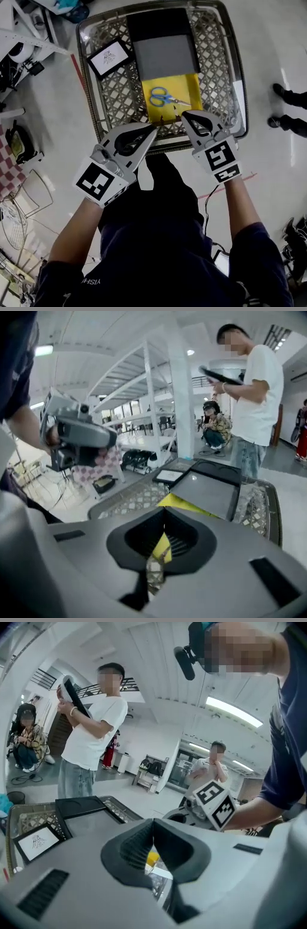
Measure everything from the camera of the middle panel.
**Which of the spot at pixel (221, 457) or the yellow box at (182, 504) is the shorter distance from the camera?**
The nearer one is the yellow box at (182, 504).

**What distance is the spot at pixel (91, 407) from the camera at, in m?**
The depth is 4.077 metres.

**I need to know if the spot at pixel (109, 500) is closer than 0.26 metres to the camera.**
no

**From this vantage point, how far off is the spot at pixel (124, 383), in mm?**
Around 1524 millimetres.

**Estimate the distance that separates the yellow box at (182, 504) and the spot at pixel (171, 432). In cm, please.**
Looks like 157.6 centimetres.

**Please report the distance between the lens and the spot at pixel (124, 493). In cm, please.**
The camera is 41.0 centimetres from the spot at pixel (124, 493).

